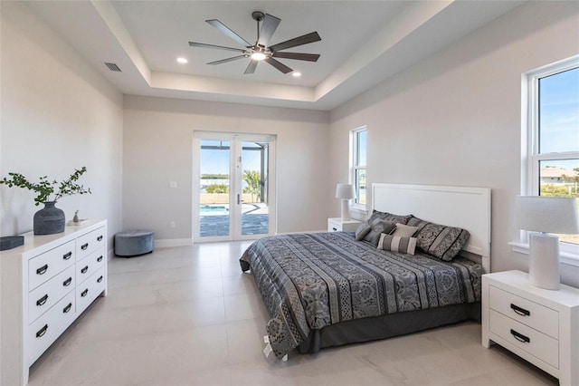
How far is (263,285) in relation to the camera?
2590 mm

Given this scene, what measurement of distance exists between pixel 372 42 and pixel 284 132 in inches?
106

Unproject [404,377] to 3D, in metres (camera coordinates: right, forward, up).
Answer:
(0.77, 1.79, -1.22)

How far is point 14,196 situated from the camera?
2270mm

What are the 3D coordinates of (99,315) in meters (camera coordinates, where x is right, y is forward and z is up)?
(-1.79, 2.55, -1.16)

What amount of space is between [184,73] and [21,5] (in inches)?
94.4

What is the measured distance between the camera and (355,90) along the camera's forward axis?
180 inches

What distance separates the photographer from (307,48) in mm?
3646

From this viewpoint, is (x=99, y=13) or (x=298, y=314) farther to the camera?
(x=99, y=13)

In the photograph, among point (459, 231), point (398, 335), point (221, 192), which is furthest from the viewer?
point (221, 192)

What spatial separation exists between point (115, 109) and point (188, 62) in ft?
5.04

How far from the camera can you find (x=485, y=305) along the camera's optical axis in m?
2.14

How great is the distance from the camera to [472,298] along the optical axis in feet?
7.86

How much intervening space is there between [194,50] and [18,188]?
8.57ft

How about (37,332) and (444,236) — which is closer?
(37,332)

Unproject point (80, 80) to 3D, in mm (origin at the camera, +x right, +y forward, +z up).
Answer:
(-2582, 3336, 1395)

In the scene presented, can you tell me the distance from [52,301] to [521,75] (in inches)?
165

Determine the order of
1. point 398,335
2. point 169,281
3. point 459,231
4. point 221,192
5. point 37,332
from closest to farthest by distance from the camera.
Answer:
point 37,332 < point 398,335 < point 459,231 < point 169,281 < point 221,192

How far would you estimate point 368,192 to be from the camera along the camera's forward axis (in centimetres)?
458

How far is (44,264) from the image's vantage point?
191 cm

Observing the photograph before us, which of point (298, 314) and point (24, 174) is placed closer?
point (298, 314)

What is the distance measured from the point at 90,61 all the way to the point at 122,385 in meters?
3.72

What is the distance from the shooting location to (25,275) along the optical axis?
5.60ft
